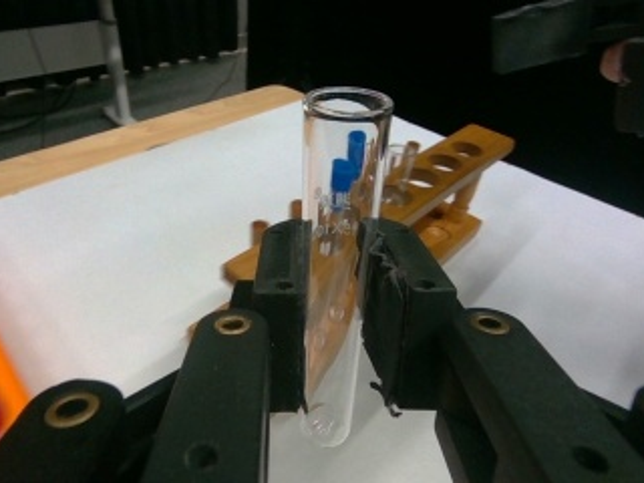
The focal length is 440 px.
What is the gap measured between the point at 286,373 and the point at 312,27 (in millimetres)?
1403

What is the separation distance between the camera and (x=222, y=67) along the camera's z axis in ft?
7.68

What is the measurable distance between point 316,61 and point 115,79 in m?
0.79

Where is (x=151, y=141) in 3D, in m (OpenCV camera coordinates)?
(-0.187, -0.109, 0.468)

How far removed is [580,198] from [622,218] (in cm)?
4.0

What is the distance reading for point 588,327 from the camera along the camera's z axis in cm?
30.7

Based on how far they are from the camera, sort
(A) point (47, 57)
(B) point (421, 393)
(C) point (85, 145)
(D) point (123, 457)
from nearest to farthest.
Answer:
(D) point (123, 457), (B) point (421, 393), (C) point (85, 145), (A) point (47, 57)

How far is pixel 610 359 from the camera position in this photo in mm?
287

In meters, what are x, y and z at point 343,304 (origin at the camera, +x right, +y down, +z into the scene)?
(0.004, 0.013, 0.088)

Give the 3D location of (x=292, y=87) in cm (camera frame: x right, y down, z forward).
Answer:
(-9.9, -51.2, 145.0)

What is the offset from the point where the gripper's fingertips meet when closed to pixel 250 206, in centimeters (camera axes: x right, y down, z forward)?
(-6.3, -3.7, 25.1)

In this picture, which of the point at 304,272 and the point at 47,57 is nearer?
the point at 304,272

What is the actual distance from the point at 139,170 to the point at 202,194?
0.227 feet

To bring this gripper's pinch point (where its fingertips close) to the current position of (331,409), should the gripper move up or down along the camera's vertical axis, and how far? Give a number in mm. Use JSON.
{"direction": "down", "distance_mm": 31}

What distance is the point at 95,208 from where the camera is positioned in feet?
1.10

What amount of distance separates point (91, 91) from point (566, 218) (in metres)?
2.10

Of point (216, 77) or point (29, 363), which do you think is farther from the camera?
point (216, 77)

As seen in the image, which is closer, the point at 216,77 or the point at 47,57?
the point at 47,57

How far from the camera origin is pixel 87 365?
231 millimetres

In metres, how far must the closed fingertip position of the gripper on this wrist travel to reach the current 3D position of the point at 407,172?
0.15

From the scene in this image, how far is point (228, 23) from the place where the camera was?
7.798ft

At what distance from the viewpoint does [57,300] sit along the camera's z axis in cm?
26.1

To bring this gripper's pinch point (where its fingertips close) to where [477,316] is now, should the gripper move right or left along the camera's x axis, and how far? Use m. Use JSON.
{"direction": "right", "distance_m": 0.024}

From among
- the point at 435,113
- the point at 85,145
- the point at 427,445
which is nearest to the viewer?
the point at 427,445

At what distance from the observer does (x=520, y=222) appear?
15.67 inches

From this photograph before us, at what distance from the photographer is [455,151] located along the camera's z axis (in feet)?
1.01

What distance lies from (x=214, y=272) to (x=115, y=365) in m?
0.09
